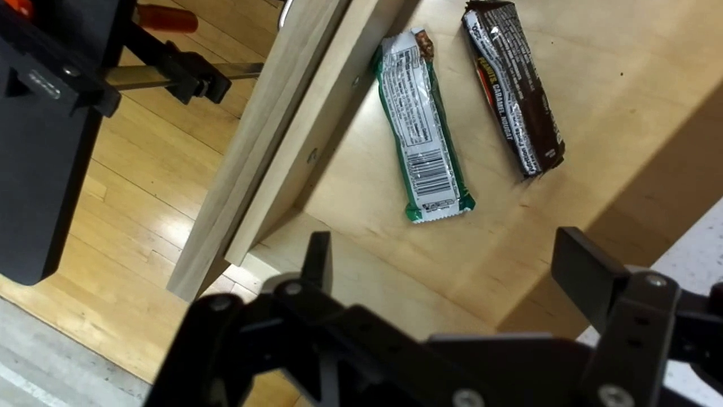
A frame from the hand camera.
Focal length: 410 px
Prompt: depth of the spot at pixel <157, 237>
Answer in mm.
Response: Approx. 1248 millimetres.

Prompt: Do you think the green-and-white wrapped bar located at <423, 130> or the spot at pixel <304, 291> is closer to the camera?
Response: The spot at pixel <304, 291>.

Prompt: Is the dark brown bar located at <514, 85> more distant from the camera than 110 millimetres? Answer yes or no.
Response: Yes.

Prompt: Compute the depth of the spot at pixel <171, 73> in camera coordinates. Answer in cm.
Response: Approx. 30.0 centimetres.

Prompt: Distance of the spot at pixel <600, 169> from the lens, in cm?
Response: Approx. 29.8 centimetres.

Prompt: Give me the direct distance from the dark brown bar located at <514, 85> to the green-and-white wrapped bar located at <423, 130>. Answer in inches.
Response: Approx. 2.5 inches.

